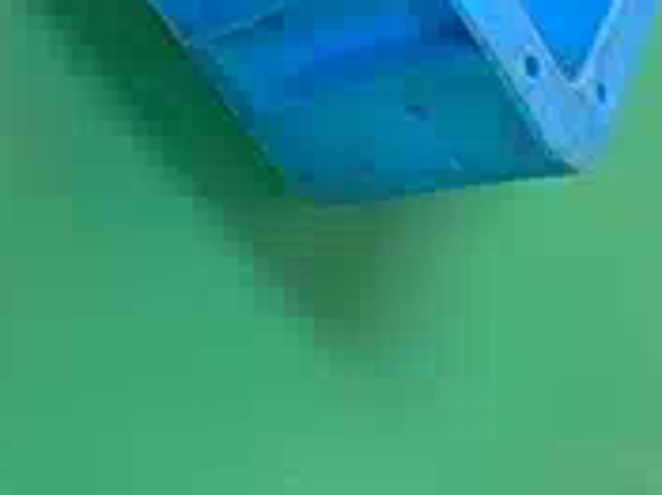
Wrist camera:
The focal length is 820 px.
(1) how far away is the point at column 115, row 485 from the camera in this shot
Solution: The depth of the point at column 115, row 485 is 9.4 in.
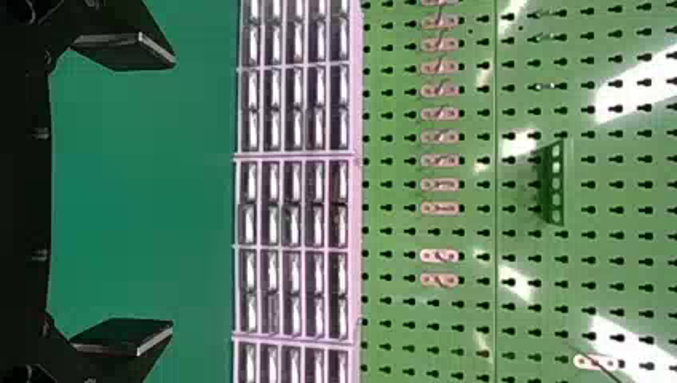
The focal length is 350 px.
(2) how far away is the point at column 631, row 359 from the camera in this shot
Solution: The depth of the point at column 631, row 359 is 25.6 in.
